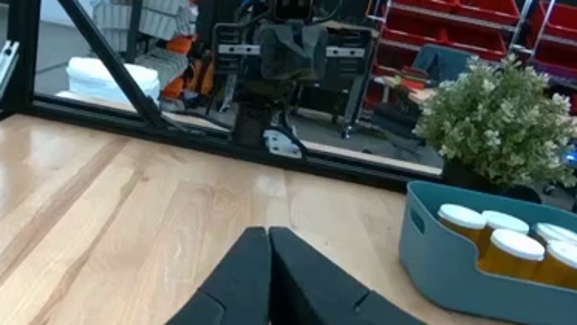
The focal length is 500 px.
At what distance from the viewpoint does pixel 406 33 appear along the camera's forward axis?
377.1 cm

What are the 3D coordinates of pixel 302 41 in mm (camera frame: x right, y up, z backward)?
(13, 134, -558)

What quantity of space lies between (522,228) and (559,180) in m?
0.143

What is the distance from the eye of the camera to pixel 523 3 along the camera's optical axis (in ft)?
13.350

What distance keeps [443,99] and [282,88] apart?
213mm

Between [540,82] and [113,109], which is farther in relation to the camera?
[113,109]

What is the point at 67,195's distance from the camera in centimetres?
50.9

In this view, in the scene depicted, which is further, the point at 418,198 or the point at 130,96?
the point at 130,96

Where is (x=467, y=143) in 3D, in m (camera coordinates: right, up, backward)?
(0.211, 0.023, -0.637)

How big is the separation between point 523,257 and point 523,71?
0.932 ft

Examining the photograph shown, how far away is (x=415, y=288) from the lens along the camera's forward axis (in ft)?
1.676

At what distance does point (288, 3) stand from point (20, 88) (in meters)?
0.424

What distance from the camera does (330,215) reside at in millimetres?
633

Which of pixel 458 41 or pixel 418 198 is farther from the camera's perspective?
pixel 458 41

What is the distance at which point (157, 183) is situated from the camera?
0.600 m

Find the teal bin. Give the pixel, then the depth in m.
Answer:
(492, 277), 0.462 m

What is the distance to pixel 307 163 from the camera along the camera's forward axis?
30.19 inches

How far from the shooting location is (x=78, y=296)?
1.185ft
